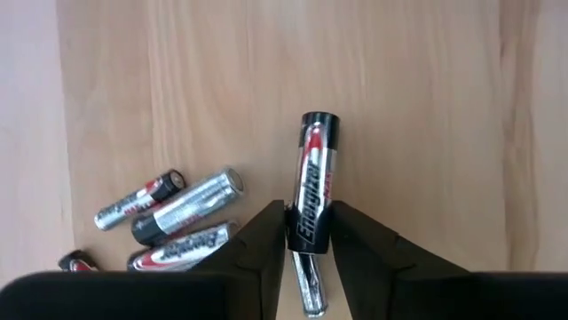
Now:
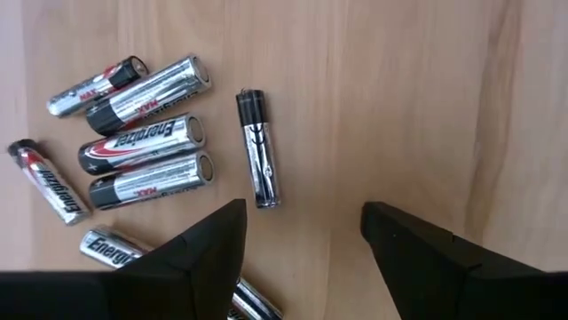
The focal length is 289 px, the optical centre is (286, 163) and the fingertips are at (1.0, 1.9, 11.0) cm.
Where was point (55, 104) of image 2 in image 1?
[102, 219]
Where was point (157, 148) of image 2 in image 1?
[201, 257]
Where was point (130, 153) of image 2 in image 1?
[176, 264]
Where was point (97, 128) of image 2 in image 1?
[141, 239]
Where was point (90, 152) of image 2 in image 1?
[138, 264]
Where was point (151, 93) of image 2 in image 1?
[192, 207]
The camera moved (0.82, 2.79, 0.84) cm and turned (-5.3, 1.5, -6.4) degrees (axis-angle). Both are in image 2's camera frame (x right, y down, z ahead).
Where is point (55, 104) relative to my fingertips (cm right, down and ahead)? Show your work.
Same point in image 1: (102, 219)
Lens distortion: small
Corrected for the turn = (102, 219) rotated by (5.3, -1.5, 6.4) degrees = (89, 171)
Shift in y = 171 - 104 = 67 px
Pixels from centre = 171 - 163 = 8 px
Depth = (focal length * move down - pixels from centre * move ahead) / shift = (289 * 2.79 - 8 * 0.84) / 67 = (806.31 - 6.72) / 67 = 799.59 / 67 = 11.9 cm
Right of the camera ≈ -9.7 cm
Down from the camera ≈ -2.5 cm
From the fingertips = (right, down, depth) - fingertips = (-9.7, -2.5, 11.9) - (1.0, 1.9, 11.0) = (-10.7, -4.4, 0.9) cm
Between the fingers? no
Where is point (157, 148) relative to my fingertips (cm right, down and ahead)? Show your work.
Same point in image 1: (201, 257)
Lens distortion: small
Corrected for the turn = (201, 257) rotated by (5.3, -1.5, 6.4) degrees = (186, 219)
Shift in y = 219 - 148 = 71 px
Pixels from centre = 219 - 163 = 56 px
Depth = (focal length * move down - pixels from centre * move ahead) / shift = (289 * 2.79 - 56 * 0.84) / 71 = (806.31 - 47.04) / 71 = 759.27 / 71 = 10.7 cm
Right of the camera = (x - centre x) * depth / focal length = (157 - 286) * 10.7 / 289 = -4.8 cm
Down from the camera = (y - centre y) * depth / focal length = (148 - 163) * 10.7 / 289 = -0.6 cm
From the fingertips = (right, down, depth) - fingertips = (-4.8, -0.6, 10.7) - (1.0, 1.9, 11.0) = (-5.8, -2.5, -0.3) cm
Between the fingers? no
